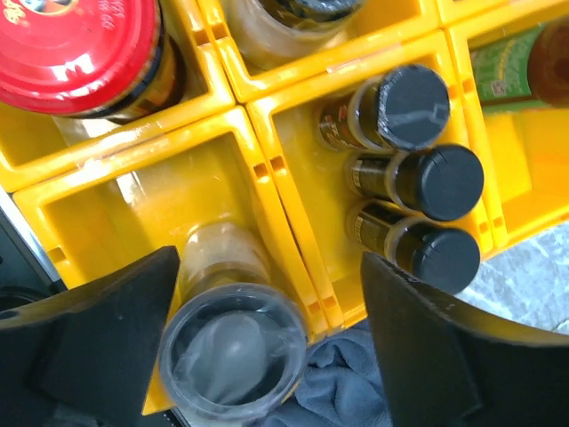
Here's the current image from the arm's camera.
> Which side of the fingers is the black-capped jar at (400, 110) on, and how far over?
6.0 cm right
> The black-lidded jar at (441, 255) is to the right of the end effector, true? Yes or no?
yes
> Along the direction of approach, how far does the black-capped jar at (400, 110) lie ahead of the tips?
~6.1 cm
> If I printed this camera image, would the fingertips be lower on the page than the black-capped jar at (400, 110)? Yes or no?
yes
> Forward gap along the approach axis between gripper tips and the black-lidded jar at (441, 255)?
~2.1 cm
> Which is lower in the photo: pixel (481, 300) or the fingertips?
pixel (481, 300)
